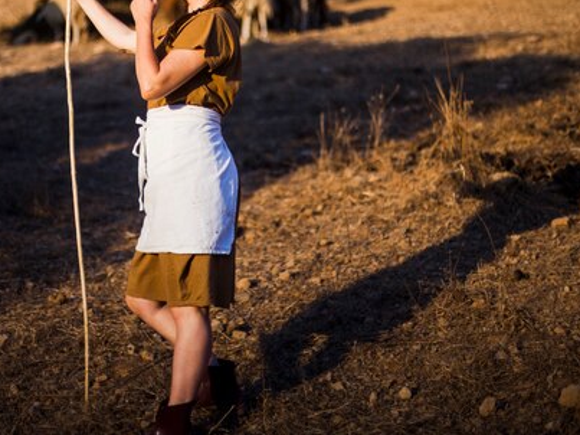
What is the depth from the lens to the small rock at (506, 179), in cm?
460.2
